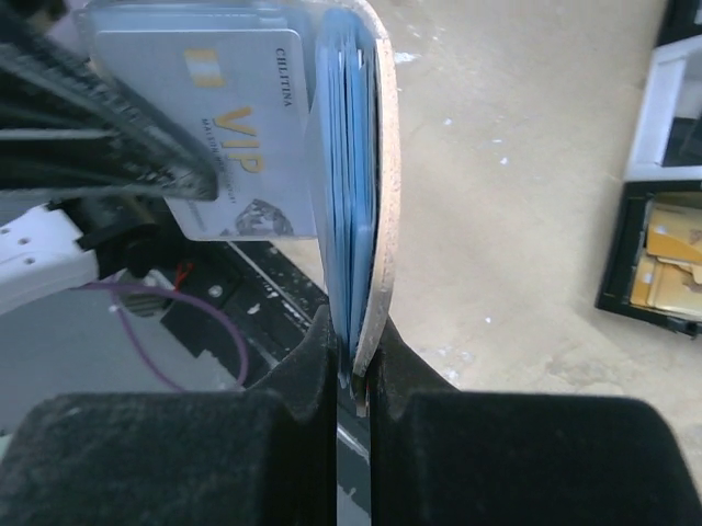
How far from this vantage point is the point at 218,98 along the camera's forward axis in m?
0.123

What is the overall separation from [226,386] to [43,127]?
0.430 m

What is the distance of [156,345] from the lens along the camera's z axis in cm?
52.5

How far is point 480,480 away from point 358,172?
6.0 centimetres

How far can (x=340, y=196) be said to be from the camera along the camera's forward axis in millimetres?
82

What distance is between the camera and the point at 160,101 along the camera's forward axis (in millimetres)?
121

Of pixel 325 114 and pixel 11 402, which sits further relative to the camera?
pixel 11 402

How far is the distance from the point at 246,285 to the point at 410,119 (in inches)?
10.32

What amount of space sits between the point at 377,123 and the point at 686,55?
0.426 m

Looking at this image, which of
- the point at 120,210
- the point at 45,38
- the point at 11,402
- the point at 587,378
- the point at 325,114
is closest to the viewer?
the point at 325,114

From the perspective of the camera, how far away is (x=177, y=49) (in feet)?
0.371

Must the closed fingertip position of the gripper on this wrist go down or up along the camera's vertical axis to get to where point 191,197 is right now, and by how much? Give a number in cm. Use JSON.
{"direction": "up", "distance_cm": 3.9}

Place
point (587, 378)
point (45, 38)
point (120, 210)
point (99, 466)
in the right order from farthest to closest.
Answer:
point (587, 378)
point (120, 210)
point (45, 38)
point (99, 466)

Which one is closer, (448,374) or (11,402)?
(448,374)

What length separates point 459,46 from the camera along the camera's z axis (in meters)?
0.449

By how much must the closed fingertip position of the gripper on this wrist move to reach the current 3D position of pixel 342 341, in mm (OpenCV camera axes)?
(-3, 2, -44)

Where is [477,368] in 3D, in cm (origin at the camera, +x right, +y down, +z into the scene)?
(12.6, 10.5, 45.2)

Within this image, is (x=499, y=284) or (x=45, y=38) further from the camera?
(x=499, y=284)

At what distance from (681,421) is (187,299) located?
53.6 centimetres

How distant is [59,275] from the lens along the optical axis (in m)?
0.360

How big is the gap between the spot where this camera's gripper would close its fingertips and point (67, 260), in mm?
317

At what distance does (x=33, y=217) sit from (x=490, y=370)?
44.7 centimetres

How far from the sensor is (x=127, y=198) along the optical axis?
40.0 cm

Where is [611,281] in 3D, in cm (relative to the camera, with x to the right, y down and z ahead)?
(23.3, 1.1, 39.2)

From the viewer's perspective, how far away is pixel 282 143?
0.133 meters

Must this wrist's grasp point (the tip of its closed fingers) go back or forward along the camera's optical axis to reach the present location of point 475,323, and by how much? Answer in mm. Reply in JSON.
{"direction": "forward", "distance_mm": 302}

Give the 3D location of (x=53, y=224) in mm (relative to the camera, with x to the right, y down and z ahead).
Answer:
(-258, -38, 360)
